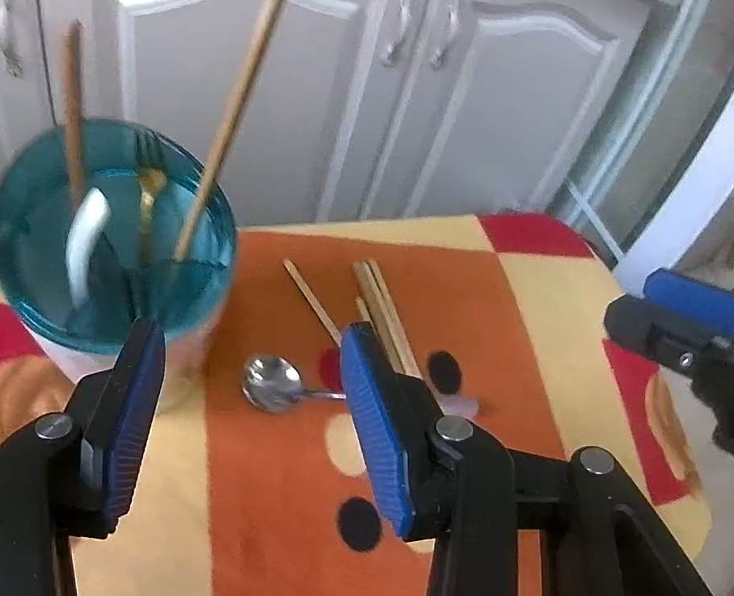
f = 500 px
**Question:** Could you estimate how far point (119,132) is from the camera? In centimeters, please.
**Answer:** That's 22.6 centimeters.

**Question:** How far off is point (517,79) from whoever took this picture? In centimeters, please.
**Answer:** 67.5 centimeters.

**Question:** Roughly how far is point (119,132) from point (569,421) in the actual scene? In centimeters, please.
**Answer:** Estimated: 37.6 centimeters.

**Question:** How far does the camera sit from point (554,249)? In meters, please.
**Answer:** 0.482 meters.

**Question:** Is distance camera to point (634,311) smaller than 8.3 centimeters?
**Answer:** Nope.

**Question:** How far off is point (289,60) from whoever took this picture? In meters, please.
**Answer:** The camera is 0.526 meters from point (289,60).

